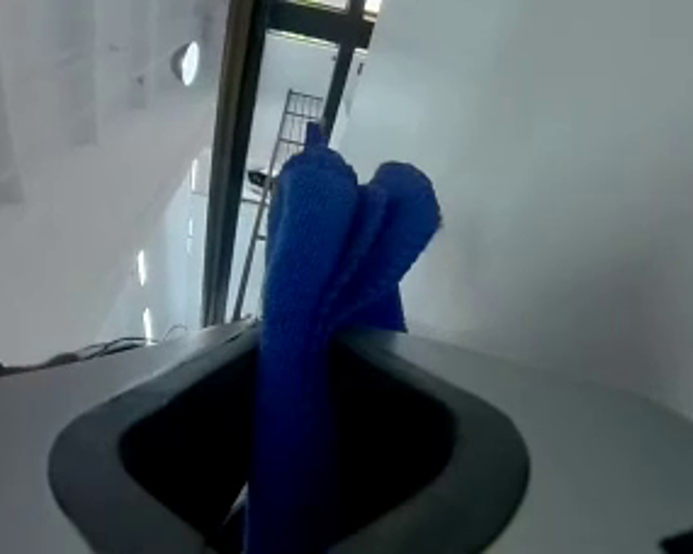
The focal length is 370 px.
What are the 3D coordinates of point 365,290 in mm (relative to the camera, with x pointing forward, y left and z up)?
(105, -5, -4)

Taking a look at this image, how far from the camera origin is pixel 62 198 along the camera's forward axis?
128.11 inches

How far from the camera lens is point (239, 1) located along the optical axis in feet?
1.67

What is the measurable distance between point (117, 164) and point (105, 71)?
1.19m

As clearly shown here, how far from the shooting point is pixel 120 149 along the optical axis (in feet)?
13.02

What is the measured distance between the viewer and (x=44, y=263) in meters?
3.08

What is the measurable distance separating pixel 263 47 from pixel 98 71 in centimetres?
421.9

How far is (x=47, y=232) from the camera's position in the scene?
3092mm

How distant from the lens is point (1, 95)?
221.7 centimetres

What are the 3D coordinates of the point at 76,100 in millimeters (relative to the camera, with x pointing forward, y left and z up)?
(3128, 3056, 1796)

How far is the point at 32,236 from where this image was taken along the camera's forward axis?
9.579ft

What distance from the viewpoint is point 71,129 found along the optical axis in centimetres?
324.7

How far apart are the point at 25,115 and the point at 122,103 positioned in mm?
1489

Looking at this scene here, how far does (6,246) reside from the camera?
2631mm

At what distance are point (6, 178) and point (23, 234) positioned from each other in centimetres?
59.8

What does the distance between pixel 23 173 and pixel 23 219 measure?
0.53 m

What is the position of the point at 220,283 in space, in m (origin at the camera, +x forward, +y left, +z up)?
(1.105, 0.381, -0.030)
